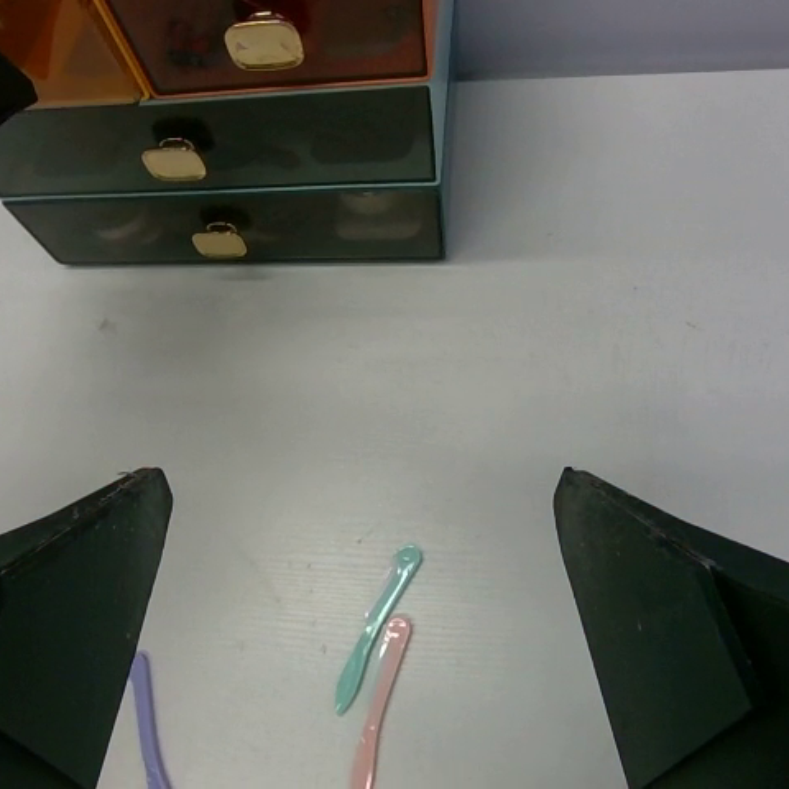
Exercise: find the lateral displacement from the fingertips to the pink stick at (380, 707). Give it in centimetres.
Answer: right: 1.3
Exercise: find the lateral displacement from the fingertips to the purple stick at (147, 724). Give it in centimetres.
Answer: left: 12.6
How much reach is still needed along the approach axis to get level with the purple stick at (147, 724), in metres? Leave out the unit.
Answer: 0.020
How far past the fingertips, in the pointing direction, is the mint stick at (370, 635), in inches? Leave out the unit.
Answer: 2.5
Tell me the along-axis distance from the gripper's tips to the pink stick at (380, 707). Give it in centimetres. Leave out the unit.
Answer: 2.4
